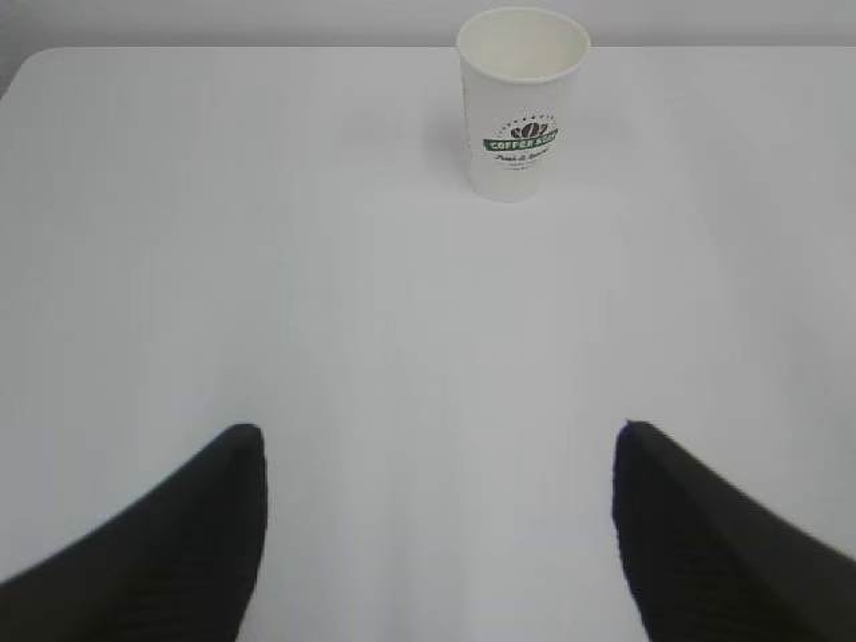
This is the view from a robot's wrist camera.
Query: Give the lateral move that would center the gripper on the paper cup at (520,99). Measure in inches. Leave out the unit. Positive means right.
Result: 2.2
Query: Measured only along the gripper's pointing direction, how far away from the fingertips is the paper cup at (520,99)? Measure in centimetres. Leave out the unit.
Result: 35.4
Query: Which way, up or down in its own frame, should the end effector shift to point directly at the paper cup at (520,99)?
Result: up
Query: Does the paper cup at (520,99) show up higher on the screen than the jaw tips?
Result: yes
